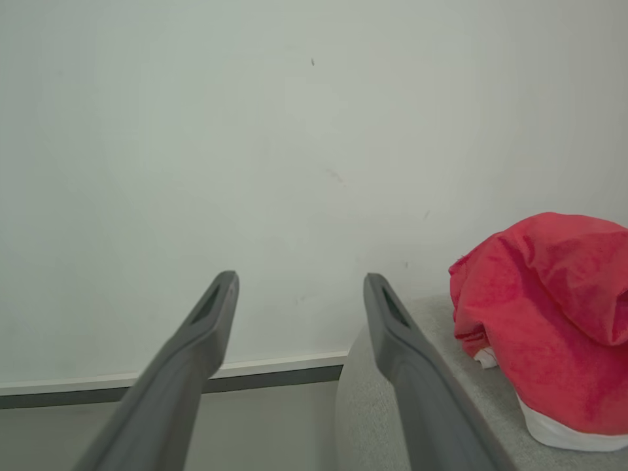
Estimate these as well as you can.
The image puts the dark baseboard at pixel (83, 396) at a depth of 24.4 inches.
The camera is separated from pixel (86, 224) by 20.0 inches.
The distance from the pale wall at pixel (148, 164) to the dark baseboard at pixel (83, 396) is 20.4 inches.
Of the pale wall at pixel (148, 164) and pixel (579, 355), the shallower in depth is pixel (579, 355).
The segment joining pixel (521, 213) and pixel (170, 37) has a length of 24.2 inches.
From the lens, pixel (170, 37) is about 17.1 inches away.
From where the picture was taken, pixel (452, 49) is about 18.5 inches away.
